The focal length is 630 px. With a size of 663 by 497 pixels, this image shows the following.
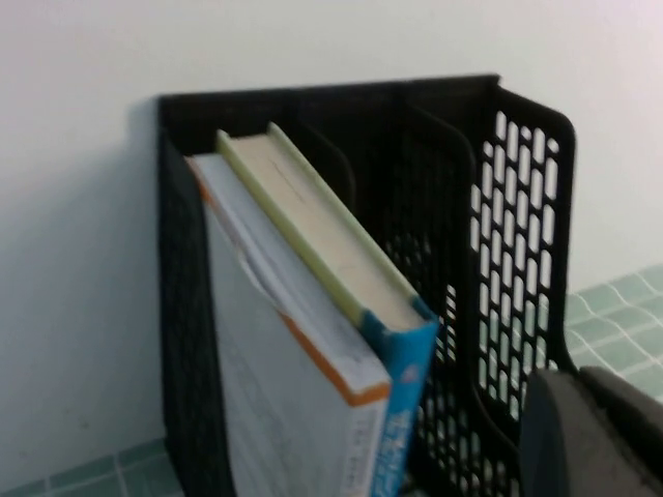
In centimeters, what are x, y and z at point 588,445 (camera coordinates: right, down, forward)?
(3.4, 2.5, 8.5)

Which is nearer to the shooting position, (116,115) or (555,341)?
(116,115)

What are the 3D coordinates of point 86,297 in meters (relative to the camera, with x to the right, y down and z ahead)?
(-0.162, 0.027, 0.417)

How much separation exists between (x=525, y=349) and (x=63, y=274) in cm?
34.0

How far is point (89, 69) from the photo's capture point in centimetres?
35.1

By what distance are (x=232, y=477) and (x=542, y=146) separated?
0.311m

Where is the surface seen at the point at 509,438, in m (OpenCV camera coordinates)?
(0.131, 0.136, 0.473)

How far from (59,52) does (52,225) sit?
102 millimetres

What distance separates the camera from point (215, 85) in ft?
1.282

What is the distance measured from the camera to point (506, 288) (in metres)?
0.491

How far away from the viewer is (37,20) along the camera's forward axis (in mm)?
327

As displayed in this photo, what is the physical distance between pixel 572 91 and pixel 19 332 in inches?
18.66

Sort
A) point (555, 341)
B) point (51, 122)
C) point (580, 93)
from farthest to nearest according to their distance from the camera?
point (580, 93) > point (555, 341) > point (51, 122)

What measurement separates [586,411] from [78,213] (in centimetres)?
35.2

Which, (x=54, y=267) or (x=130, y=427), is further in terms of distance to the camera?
(x=130, y=427)

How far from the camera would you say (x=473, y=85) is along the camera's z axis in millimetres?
479

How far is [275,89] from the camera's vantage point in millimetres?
410

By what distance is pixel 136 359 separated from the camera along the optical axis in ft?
1.519

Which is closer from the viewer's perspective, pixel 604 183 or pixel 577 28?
pixel 577 28

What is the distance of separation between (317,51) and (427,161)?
10.8 cm

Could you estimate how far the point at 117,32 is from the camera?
349 mm

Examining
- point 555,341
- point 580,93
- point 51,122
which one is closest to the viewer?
point 51,122

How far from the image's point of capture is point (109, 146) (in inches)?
14.80
